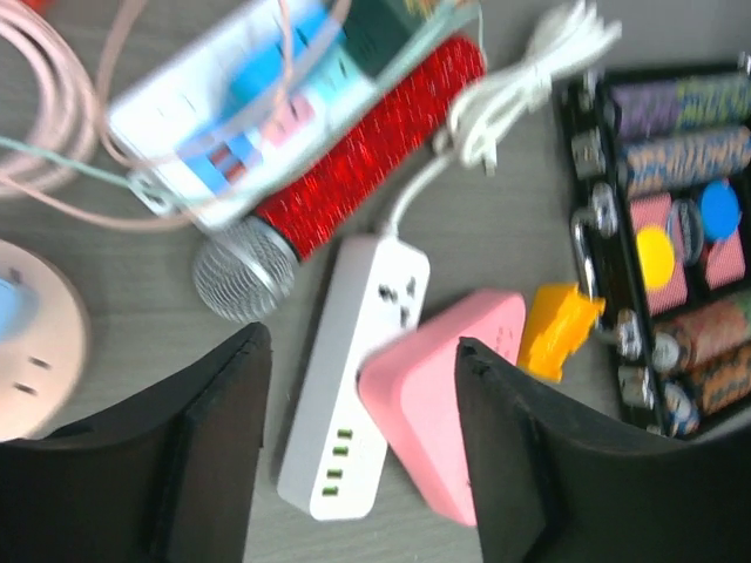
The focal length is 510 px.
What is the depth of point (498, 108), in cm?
34.2
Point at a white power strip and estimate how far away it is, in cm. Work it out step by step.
Location: (372, 310)
Endpoints: (319, 520), (389, 236)
Size in the image = sqrt((389 - 319)^2 + (520 - 236)^2) = 292 px
Physical size ≈ 16.0 cm
Depth = focal length * physical size / size in the image = 510 * 16.0 / 292 = 27.9 cm
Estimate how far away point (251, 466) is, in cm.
12.2
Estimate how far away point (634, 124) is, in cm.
37.5
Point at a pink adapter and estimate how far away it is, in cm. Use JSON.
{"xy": [406, 374], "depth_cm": 26.2}
